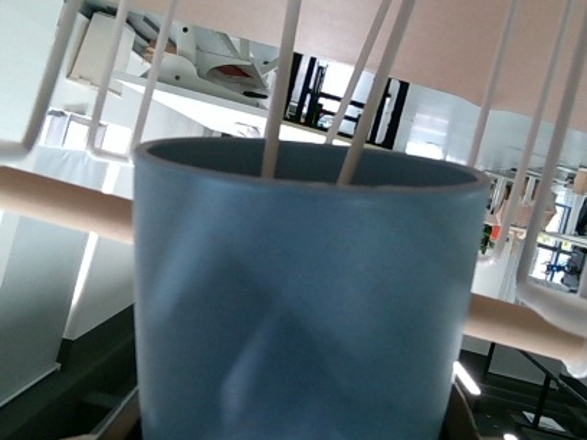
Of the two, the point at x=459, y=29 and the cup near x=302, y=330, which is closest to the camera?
The cup near x=302, y=330
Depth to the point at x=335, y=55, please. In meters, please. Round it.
0.58 m
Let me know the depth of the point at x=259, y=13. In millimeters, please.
503 mm
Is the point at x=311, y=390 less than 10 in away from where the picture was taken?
Yes
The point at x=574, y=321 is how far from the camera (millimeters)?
123 mm
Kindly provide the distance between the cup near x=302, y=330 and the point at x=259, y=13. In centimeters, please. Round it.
45 cm
